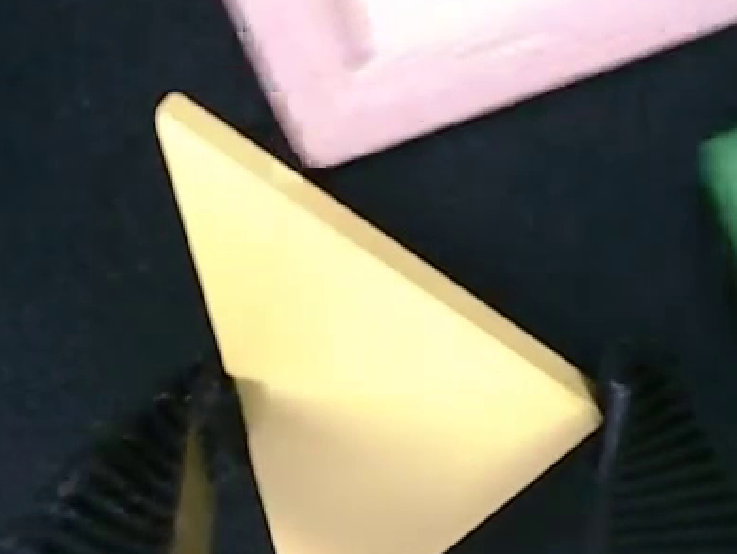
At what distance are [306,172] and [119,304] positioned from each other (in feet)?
0.12

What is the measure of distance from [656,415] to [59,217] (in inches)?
3.43

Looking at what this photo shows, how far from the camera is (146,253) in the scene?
12.7cm

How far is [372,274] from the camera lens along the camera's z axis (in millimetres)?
115

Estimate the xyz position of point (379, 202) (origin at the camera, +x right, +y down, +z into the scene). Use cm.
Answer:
(0.2, -1.1, 12.2)

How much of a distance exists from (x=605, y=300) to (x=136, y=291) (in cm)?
7.1

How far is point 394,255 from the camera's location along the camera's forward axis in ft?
0.38

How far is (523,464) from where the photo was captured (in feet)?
0.42

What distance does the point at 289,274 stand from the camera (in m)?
0.12

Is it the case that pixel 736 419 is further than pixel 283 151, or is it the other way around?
pixel 736 419

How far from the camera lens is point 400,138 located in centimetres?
11.6

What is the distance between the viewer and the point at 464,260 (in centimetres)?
12.7

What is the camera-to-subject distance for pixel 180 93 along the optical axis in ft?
0.38

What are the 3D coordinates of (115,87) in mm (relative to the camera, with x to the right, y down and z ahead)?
(-34, -25, 114)

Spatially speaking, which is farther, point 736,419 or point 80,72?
point 736,419

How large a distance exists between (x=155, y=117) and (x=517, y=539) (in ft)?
0.32

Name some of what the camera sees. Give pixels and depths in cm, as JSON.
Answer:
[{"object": "yellow triangle", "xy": [364, 387], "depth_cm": 12.4}]
